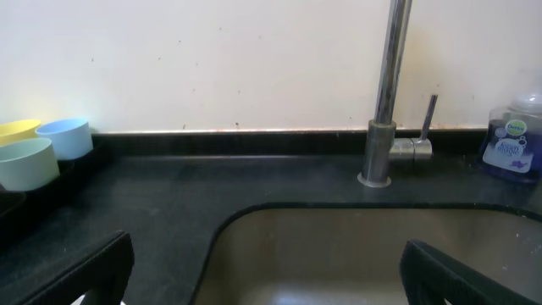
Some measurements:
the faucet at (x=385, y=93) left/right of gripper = Right.
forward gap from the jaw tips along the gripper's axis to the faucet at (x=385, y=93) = 28 cm.
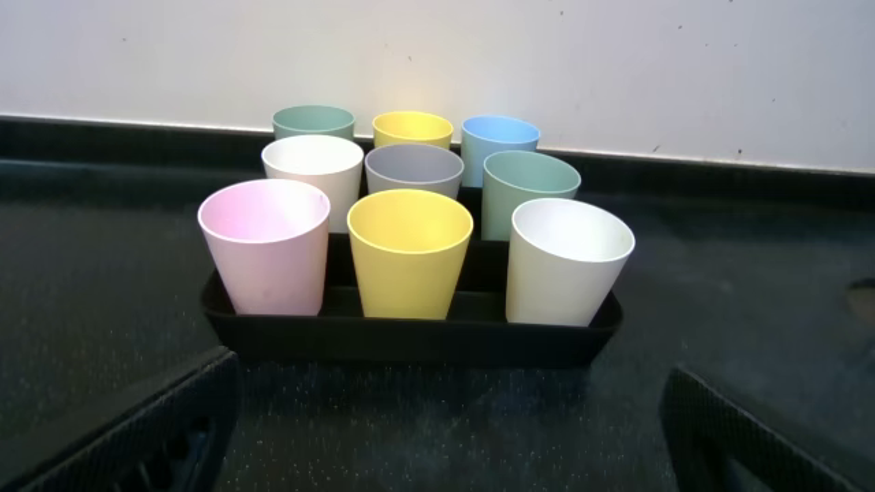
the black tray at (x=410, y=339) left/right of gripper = Left.
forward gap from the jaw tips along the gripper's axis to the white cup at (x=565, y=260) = 15 cm.
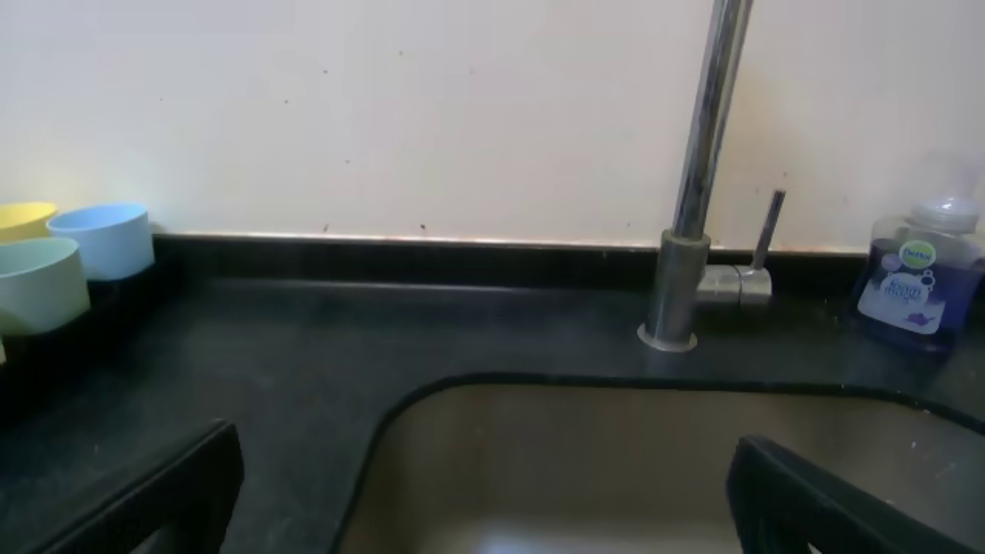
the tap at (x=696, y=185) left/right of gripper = Right.
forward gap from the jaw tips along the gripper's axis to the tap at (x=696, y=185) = 28 cm.
